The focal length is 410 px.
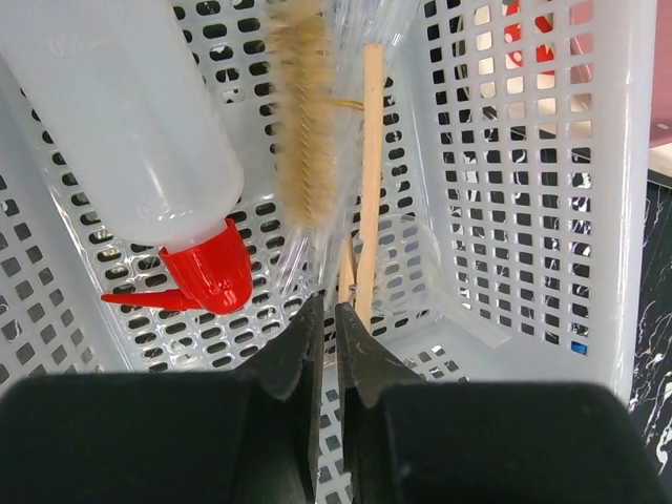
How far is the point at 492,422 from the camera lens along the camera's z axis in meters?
0.03

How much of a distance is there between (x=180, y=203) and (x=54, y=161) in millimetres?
76

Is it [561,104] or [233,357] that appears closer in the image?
[561,104]

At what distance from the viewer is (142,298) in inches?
7.60

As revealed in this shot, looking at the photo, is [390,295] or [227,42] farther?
[390,295]

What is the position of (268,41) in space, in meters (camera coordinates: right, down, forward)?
(-0.033, -0.102, 0.192)

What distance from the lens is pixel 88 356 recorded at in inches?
7.47

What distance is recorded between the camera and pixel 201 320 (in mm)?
221

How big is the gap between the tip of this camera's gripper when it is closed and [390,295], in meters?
0.11

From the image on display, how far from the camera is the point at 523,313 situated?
223 mm

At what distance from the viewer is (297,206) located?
213mm

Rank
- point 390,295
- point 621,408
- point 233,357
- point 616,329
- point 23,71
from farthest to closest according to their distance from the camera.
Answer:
point 390,295
point 233,357
point 616,329
point 23,71
point 621,408

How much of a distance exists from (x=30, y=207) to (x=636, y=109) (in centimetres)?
24.3

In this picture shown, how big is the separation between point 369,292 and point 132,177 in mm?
121

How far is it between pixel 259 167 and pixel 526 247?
0.458 ft

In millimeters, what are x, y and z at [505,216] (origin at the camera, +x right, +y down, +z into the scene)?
(86, -20, 209)

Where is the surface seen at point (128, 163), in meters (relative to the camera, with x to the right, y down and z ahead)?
(-0.073, -0.032, 0.142)

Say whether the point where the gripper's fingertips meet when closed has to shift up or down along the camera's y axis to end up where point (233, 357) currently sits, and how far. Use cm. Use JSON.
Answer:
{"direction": "down", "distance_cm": 3.8}

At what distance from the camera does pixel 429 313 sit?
26.7 centimetres

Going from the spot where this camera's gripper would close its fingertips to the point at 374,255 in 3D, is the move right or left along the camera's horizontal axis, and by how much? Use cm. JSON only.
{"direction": "right", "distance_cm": 2.0}

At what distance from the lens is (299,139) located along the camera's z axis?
0.20m

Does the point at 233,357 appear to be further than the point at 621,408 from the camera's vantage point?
Yes

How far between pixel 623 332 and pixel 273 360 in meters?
0.17

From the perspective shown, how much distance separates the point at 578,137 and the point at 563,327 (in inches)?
3.62

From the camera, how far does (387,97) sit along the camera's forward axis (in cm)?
22.0

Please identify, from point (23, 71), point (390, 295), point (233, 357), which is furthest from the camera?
point (390, 295)

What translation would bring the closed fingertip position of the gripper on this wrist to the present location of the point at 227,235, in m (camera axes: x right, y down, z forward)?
(-0.044, -0.028, 0.023)
